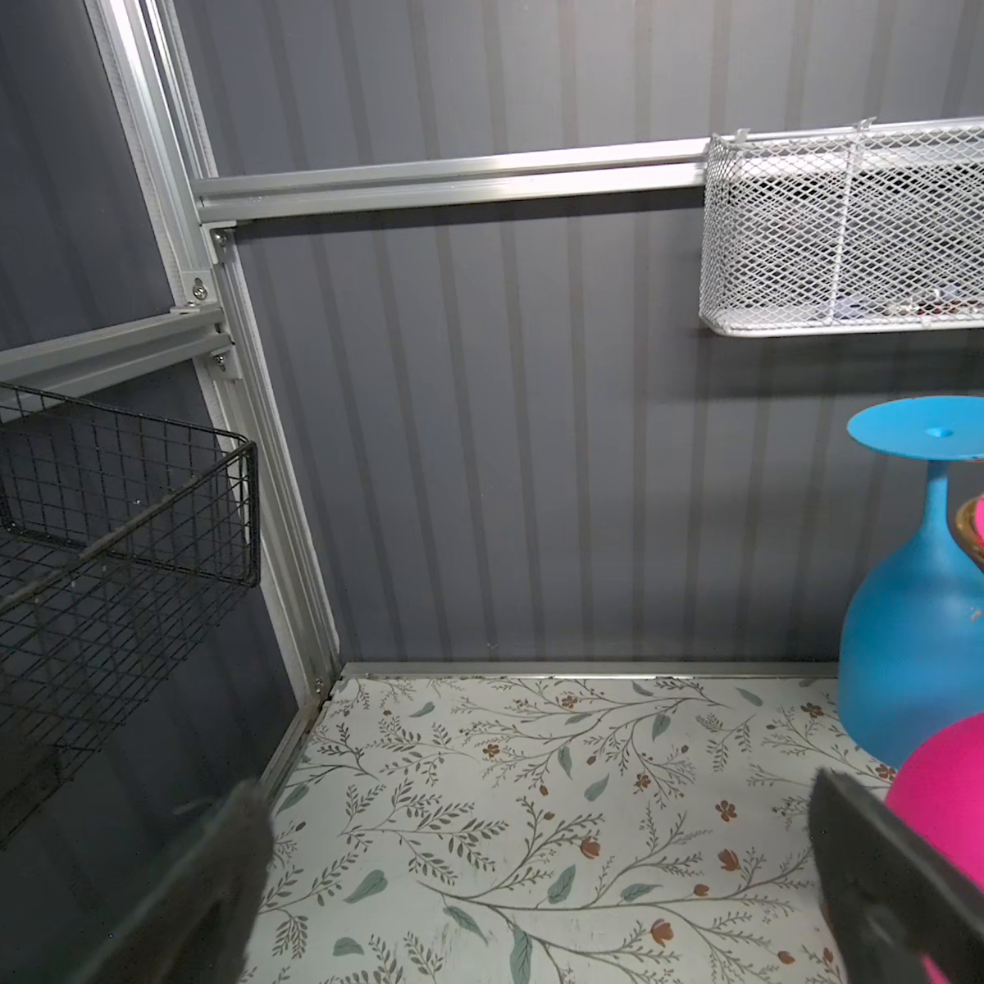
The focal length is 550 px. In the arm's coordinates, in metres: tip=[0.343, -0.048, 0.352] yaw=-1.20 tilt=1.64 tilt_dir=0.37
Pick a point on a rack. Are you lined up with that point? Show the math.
Rack: pixel (7, 544)
Going straight down, the gripper lands: below the image
Offset right in the image ≈ -0.312 m
Offset up in the image ≈ 0.220 m
Image right, in the arm's axes = (cos(yaw), sin(yaw)) = (cos(-1.20), sin(-1.20)) = (0.362, -0.932)
Image up, in the arm's axes = (-sin(yaw), cos(yaw)) = (0.932, 0.362)
Move = offset right · image right + offset up · image up = -0.312 · (0.362, -0.932) + 0.220 · (0.932, 0.362) = (0.092, 0.370) m
Target = tip + move = (0.343, -0.048) + (0.092, 0.370) = (0.435, 0.322) m
Length of the move = √(0.092² + 0.370²) = 0.381 m
Lined up (within 0.02 m)? 0.381 ≥ 0.02, so no
